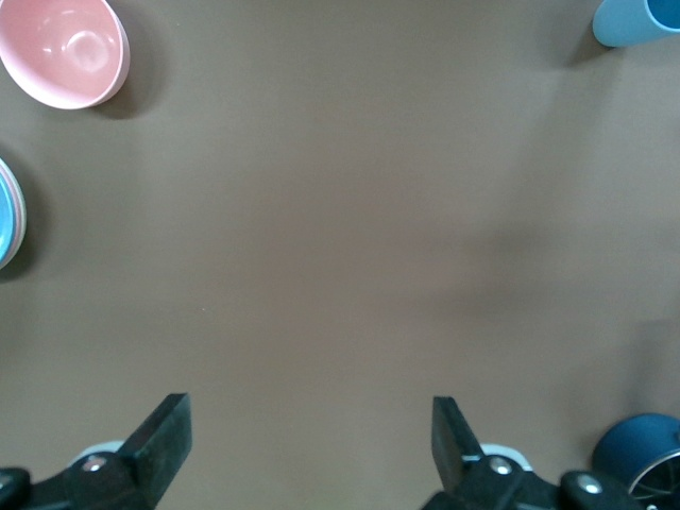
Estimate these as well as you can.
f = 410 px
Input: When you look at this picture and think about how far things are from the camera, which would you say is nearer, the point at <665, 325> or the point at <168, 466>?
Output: point at <168, 466>
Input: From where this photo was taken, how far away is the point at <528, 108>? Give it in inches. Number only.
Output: 19.8
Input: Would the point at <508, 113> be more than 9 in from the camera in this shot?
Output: yes
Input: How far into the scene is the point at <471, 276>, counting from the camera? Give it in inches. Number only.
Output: 21.8
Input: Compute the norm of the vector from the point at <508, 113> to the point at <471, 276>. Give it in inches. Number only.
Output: 8.4
